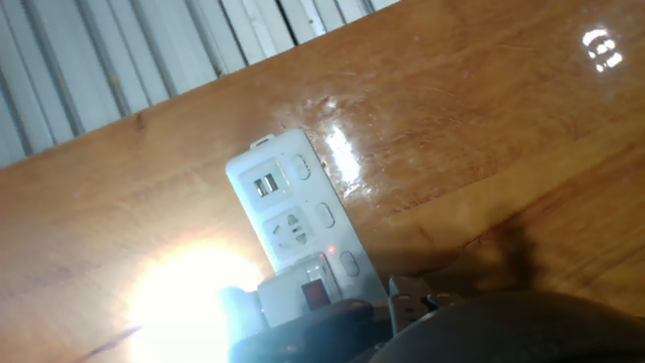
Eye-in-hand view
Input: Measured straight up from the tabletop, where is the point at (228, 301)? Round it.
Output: 0.08 metres.
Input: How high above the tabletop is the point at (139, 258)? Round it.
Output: 0.00 metres.
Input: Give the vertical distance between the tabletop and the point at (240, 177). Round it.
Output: 0.03 metres.
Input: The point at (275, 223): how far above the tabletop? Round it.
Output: 0.03 metres.
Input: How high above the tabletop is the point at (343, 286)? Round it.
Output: 0.03 metres.
